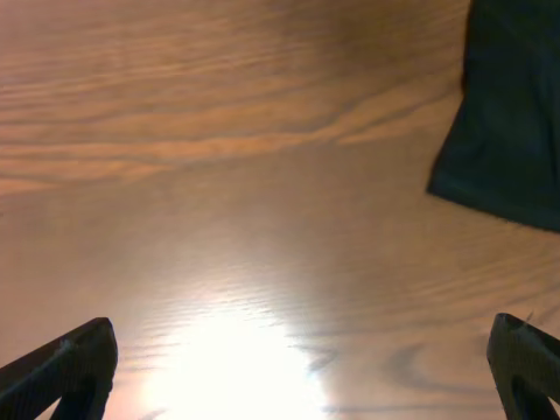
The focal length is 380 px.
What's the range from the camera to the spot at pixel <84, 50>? The spot at pixel <84, 50> sits about 0.330 metres away.
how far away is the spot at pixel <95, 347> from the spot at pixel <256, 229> It's about 0.238 metres.
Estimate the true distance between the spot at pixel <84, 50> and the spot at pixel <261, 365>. 0.311 metres or so.
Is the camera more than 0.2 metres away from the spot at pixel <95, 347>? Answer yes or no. no
